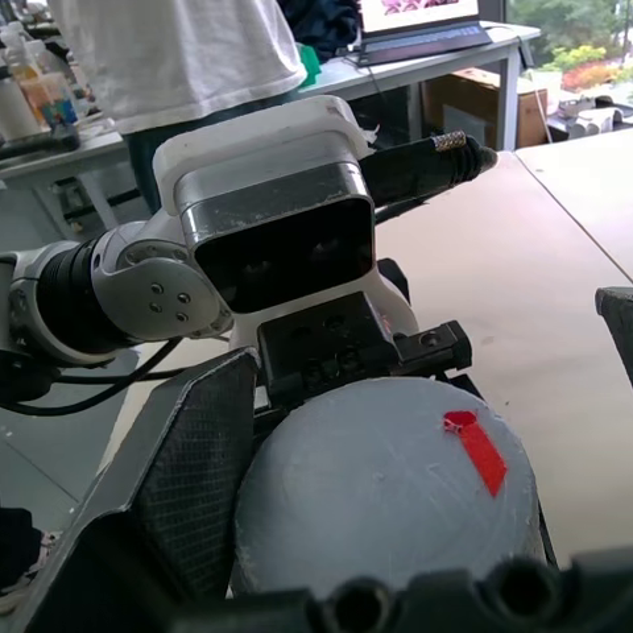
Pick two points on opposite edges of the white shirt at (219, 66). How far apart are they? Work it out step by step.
Physical size ≈ 38.8 cm
Endpoints: (81, 66), (302, 66)
Apparent size = 302 - 81 = 221 px
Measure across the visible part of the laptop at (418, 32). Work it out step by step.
Physical size ≈ 30.7 cm
Endpoints: (361, 32), (485, 32)
Apparent size = 485 - 361 = 124 px
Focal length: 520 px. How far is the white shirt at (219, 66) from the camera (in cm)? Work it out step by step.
Depth = focal length * physical size / apparent size = 520 * 38.8 / 221 = 91.3 cm
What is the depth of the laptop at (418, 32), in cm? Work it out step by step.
Depth = focal length * physical size / apparent size = 520 * 30.7 / 124 = 128.7 cm
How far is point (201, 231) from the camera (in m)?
0.108
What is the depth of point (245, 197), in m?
0.111
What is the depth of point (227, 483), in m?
0.083
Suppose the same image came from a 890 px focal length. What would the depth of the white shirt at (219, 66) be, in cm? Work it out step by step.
Depth = focal length * physical size / apparent size = 890 * 38.8 / 221 = 156.3 cm
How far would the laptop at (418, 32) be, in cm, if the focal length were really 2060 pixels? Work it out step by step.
Depth = focal length * physical size / apparent size = 2060 * 30.7 / 124 = 510.0 cm
